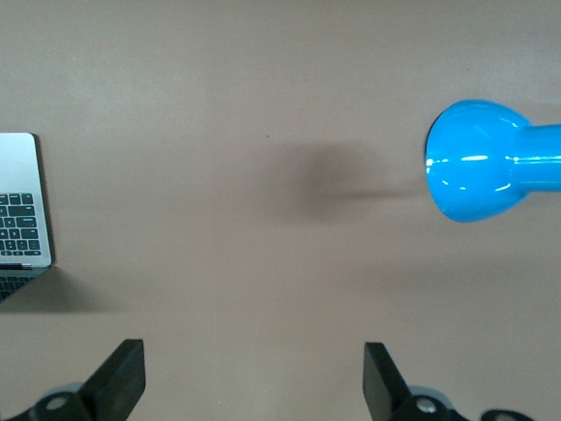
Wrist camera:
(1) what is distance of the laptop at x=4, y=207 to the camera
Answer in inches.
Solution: 22.9 in.
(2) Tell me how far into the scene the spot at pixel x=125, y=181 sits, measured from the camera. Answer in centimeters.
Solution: 58.3 cm.
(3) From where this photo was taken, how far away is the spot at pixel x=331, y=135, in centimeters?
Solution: 56.9 cm.
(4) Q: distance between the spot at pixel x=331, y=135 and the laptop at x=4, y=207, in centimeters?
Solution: 52.2 cm.
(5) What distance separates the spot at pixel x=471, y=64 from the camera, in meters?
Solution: 0.549 m.
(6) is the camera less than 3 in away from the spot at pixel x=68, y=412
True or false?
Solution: False.
